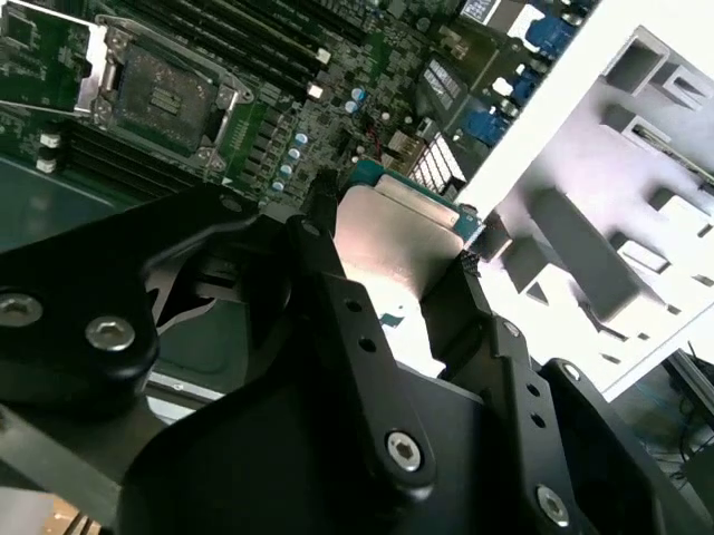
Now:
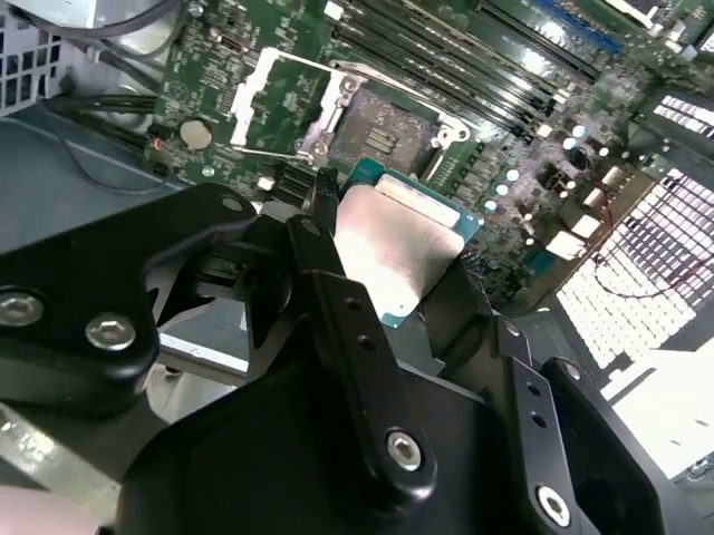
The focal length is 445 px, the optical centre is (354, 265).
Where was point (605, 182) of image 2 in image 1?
[391, 147]
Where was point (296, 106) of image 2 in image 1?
[72, 62]
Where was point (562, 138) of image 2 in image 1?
[344, 101]
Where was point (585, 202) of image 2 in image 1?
hidden
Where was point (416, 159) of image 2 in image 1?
[204, 121]
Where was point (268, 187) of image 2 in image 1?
[52, 145]
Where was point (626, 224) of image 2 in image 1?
hidden
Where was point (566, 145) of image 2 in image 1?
[348, 108]
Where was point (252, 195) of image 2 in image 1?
[37, 153]
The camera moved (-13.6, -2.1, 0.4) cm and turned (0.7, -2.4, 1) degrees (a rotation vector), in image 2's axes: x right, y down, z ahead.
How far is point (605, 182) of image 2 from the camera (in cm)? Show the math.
Match in image 1: (391, 147)
Lens distortion: small
Without the rotation = (391, 147) rotated by (-0.7, 2.4, -1) degrees = (408, 152)
Shift in x = 408 - 605 = -197 px
Pixels from centre = 408 - 354 = 54 px
Depth = (focal length * move right - pixels from centre * move ahead) / shift = (445 * (-13.6) - 54 * 0.4) / (-197) = (-6052 - 21.6) / (-197) = -6073.6 / (-197) = 30.8 cm
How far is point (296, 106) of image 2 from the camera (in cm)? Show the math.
Match in image 1: (72, 62)
Lens distortion: small
Without the rotation = (72, 62) rotated by (-0.7, 2.4, -1) degrees = (96, 78)
Shift in x = 96 - 296 = -200 px
Pixels from centre = 96 - 354 = -258 px
Depth = (focal length * move right - pixels from centre * move ahead) / shift = (445 * (-13.6) - (-258) * 0.4) / (-200) = (-6052 - (-103.2)) / (-200) = -5948.8 / (-200) = 29.7 cm
